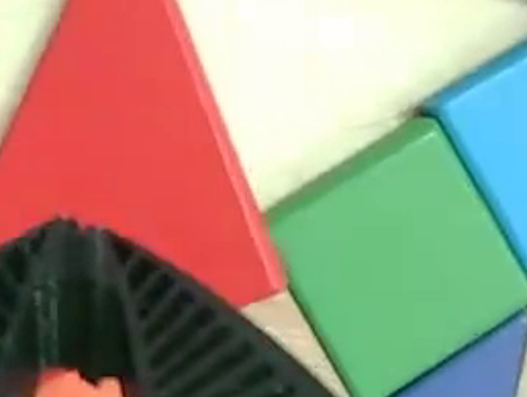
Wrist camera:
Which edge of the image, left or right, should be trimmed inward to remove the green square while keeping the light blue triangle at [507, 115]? left
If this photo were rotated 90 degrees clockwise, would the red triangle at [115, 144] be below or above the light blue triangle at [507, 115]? above
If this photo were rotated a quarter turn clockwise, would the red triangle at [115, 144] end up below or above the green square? above
